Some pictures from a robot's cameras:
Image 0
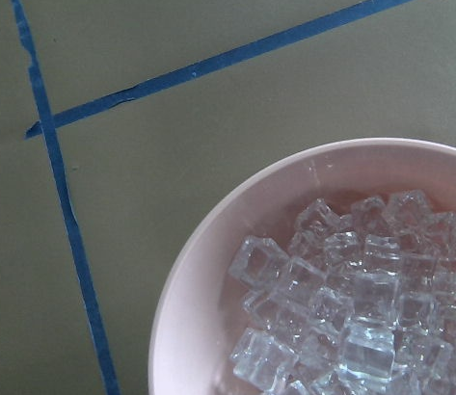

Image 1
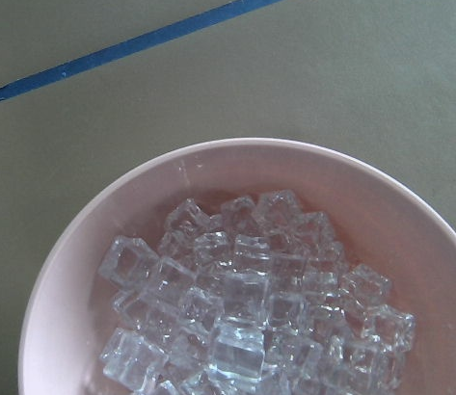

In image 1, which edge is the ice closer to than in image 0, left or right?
Left.

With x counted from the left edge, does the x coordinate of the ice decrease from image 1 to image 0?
No.

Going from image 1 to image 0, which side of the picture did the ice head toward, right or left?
Right.

